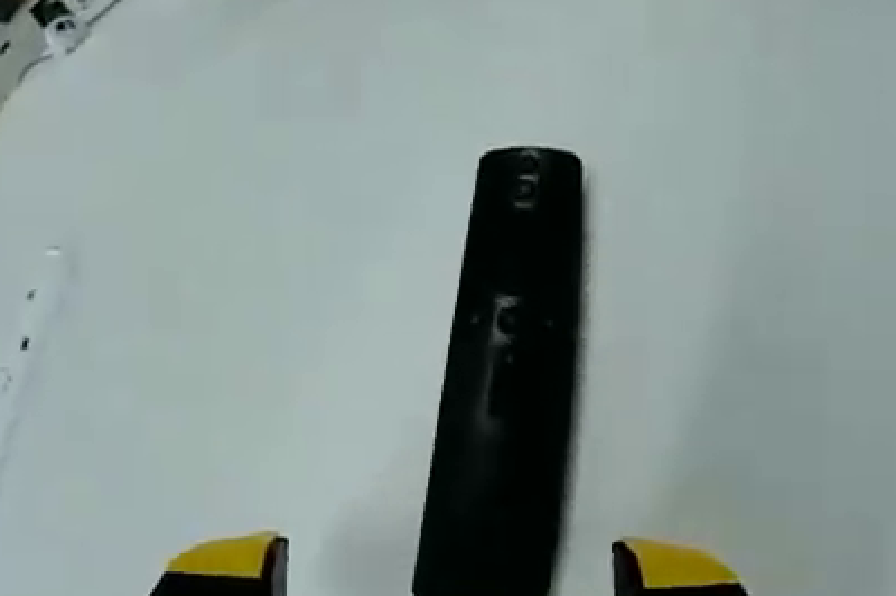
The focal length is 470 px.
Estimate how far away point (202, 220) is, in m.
0.20
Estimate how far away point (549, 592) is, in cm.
11.8
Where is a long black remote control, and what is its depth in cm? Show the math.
Position in the image: (509, 384)
Opposite edges: (447, 372), (571, 391)
Apparent size = √((571 − 447)² + (391 − 372)²) = 125 px
Real size ≈ 3.7 cm
Distance = focal length × real size / apparent size = 470 × 3.7 / 125 = 13.9 cm
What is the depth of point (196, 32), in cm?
28.7
